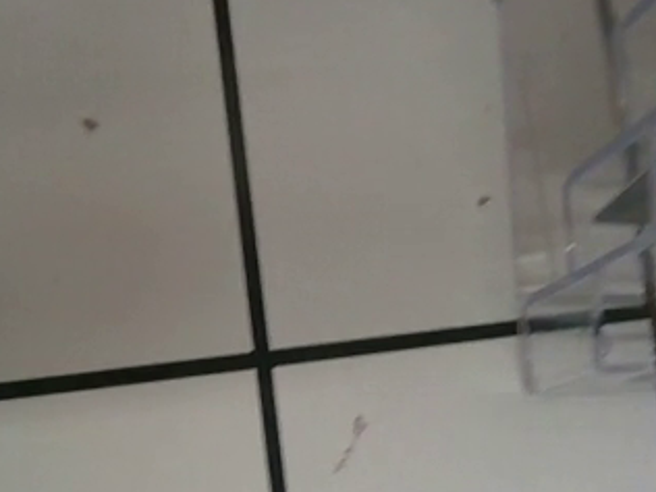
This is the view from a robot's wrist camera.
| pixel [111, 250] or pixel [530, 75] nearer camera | pixel [111, 250] |
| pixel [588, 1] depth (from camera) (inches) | 8.5 |
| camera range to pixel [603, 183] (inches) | 8.3 |
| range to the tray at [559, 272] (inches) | 8.0 |
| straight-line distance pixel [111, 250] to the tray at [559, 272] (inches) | 4.2 |
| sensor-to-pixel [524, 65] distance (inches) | 8.2 |
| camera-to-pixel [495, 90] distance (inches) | 8.1 |
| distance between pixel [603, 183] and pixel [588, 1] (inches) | 1.9 |
